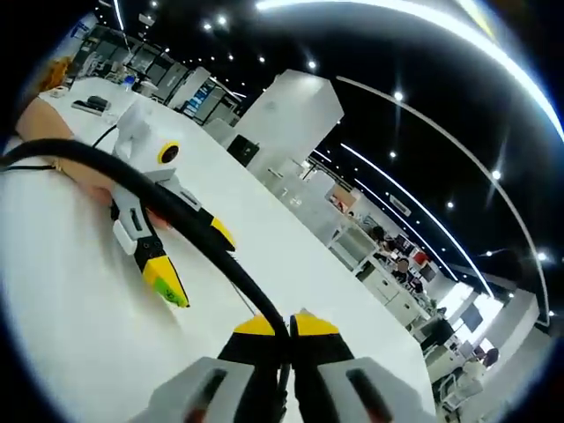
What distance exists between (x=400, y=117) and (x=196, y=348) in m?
3.510

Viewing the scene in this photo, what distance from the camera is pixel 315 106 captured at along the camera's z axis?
2.484 meters

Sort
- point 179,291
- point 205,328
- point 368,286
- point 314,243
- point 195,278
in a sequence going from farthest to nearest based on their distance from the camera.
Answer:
point 368,286, point 314,243, point 195,278, point 205,328, point 179,291

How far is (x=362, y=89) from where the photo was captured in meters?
2.380

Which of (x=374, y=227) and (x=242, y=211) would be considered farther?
(x=374, y=227)

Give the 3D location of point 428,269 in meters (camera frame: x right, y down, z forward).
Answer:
(3.645, 1.173, 3.583)

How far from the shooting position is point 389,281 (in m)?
1.754

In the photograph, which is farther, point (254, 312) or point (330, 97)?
point (330, 97)

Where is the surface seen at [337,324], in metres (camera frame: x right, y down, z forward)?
(0.103, 0.201, 0.319)

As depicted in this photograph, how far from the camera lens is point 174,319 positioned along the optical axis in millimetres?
134

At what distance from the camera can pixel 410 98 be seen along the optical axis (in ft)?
5.522

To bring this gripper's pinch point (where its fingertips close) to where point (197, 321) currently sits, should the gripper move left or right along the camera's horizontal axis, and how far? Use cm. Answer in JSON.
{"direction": "left", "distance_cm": 9.8}

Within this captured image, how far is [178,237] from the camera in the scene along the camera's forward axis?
0.231 meters

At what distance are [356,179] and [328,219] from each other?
3.897 meters

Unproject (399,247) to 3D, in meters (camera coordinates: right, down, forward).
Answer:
(2.879, 0.608, 4.023)

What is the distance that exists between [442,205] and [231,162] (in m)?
4.494

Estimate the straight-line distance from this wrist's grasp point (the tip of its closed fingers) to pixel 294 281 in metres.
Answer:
0.242

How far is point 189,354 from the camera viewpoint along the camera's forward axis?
0.115 m

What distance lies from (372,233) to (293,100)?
2465 mm

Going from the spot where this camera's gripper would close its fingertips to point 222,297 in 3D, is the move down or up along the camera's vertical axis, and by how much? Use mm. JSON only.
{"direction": "down", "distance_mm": 35}

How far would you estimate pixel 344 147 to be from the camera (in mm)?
4537

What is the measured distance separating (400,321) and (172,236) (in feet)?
7.497

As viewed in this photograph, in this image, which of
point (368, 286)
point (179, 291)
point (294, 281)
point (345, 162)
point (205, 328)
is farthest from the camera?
point (345, 162)

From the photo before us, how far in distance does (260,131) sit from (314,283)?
2.748 metres

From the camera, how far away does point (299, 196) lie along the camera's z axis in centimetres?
103.5

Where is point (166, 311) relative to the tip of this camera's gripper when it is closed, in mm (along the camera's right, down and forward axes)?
(-123, 28, 7)

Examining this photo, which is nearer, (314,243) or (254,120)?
(314,243)
